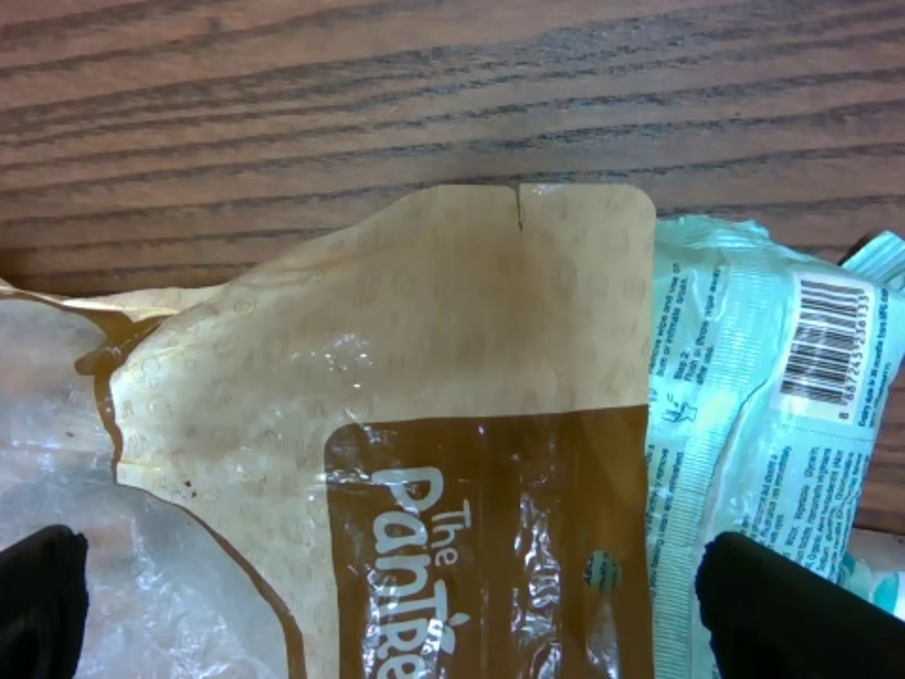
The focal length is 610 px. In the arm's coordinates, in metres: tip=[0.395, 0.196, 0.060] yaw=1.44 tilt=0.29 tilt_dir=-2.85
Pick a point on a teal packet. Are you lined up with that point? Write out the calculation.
Teal packet: pixel (785, 327)
Where the gripper would land: (421, 508)
Offset right in the picture: about 0.070 m
Offset up in the picture: about 0.032 m
Picture right, in the arm's axes = (cos(yaw), sin(yaw)) = (cos(1.44), sin(1.44)) = (0.130, 0.991)
Picture up, in the arm's axes = (-sin(yaw), cos(yaw)) = (-0.991, 0.130)
Move = offset right * picture right + offset up * picture up = 0.070 * (0.130, 0.991) + 0.032 * (-0.991, 0.130) = (-0.023, 0.074) m
Target = tip + move = (0.395, 0.196) + (-0.023, 0.074) = (0.372, 0.270) m
Distance to move = sqrt((-0.023)^2 + 0.074^2) = 0.077 m
Lined up (within 0.02 m)? 0.077 >= 0.02, so no
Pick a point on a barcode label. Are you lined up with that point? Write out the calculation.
Barcode label: pixel (819, 395)
Where the gripper would land: (421, 508)
Offset right in the picture: about 0.077 m
Offset up in the picture: about 0.019 m
Picture right, in the arm's axes = (cos(yaw), sin(yaw)) = (cos(1.44), sin(1.44)) = (0.130, 0.991)
Picture up, in the arm's axes = (-sin(yaw), cos(yaw)) = (-0.991, 0.130)
Move = offset right * picture right + offset up * picture up = 0.077 * (0.130, 0.991) + 0.019 * (-0.991, 0.130) = (-0.009, 0.079) m
Target = tip + move = (0.395, 0.196) + (-0.009, 0.079) = (0.386, 0.275) m
Distance to move = sqrt((-0.009)^2 + 0.079^2) = 0.080 m
Lined up (within 0.02 m)? 0.080 >= 0.02, so no
